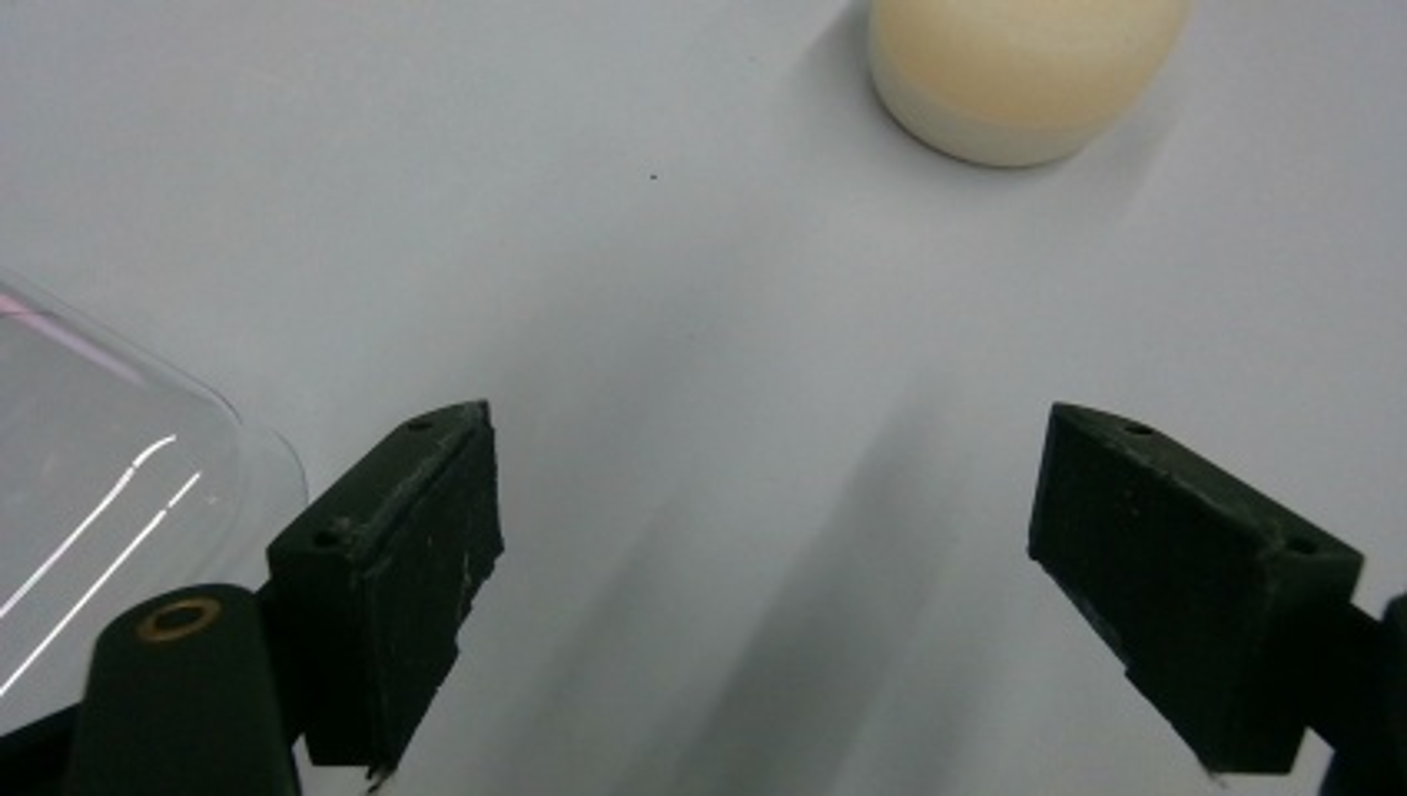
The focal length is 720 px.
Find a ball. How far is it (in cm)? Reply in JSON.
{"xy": [1023, 67], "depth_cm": 14.5}
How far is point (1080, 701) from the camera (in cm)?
13.2
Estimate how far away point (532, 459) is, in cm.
14.7
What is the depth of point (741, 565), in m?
0.140
